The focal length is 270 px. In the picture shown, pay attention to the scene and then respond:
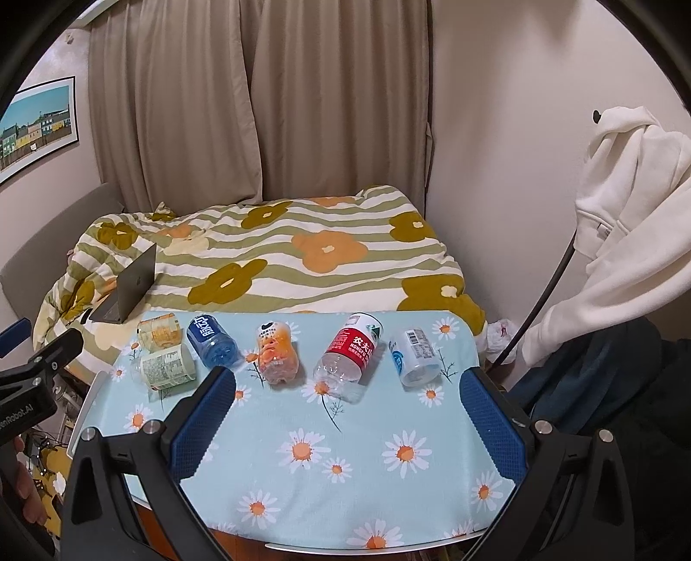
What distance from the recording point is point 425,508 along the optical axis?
23.1cm

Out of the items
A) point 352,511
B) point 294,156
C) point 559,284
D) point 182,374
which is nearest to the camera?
point 352,511

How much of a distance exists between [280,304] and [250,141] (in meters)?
0.992

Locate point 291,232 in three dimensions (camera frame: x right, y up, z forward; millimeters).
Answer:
(-221, 252, 1052)

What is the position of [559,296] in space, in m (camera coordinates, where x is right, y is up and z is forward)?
(0.584, -0.005, 0.552)

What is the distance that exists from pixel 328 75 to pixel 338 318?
1354 millimetres

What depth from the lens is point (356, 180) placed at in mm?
1554

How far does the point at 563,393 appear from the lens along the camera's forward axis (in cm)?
21.0

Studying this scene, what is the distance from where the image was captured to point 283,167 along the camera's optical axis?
1.425 meters

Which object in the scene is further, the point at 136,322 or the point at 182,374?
the point at 136,322

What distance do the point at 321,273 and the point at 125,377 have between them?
2.252ft

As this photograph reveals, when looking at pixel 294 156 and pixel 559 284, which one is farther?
pixel 294 156

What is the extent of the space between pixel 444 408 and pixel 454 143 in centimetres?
115.8

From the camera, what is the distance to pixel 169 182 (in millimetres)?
1356

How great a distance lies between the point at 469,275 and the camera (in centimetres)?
106.1

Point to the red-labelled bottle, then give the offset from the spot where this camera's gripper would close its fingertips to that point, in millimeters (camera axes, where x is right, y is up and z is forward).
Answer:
(351, 351), offset (7, -43, 230)

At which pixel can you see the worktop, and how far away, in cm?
(345, 475), 27.6 cm

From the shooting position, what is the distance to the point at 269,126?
1.207 metres

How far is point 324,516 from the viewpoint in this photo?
0.230 meters
